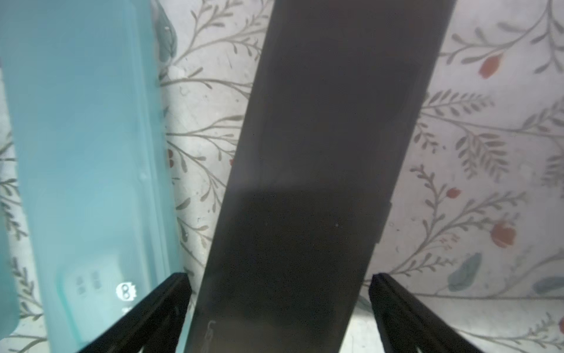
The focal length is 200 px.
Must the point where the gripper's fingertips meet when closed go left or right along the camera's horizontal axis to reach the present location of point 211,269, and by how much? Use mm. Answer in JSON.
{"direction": "left", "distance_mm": 35}

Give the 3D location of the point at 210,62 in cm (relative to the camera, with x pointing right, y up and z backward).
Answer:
(-3.9, 5.9, -11.1)

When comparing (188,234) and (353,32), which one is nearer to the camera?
(353,32)

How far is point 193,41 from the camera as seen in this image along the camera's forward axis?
0.363 ft

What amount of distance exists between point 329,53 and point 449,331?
0.110 m

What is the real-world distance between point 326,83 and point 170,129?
0.090 m

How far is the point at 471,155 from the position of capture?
4.04 inches

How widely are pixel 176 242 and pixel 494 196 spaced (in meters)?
0.174

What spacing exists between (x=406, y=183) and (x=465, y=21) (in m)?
0.080

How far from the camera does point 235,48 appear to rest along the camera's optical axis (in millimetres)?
109

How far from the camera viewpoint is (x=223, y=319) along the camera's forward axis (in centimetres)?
10.1

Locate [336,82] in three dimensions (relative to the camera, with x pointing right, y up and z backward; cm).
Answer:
(2.8, 4.1, -9.5)

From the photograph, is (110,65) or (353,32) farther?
(110,65)

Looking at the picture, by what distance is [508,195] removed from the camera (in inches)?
4.04

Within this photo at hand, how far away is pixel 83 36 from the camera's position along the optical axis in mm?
114

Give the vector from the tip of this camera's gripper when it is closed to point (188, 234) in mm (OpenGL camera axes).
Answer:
(-55, 17, -23)

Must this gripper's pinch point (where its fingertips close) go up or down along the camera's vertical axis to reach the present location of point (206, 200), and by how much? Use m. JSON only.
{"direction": "up", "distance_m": 0.037}

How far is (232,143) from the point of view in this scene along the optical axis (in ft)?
0.369

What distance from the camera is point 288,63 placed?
0.095 metres

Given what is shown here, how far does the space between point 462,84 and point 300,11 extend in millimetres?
89

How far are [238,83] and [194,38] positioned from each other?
0.113ft

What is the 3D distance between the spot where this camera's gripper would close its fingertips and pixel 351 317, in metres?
0.045

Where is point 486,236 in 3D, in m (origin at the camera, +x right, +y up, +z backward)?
(0.110, -0.031, -0.105)

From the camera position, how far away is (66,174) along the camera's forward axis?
11.7 centimetres
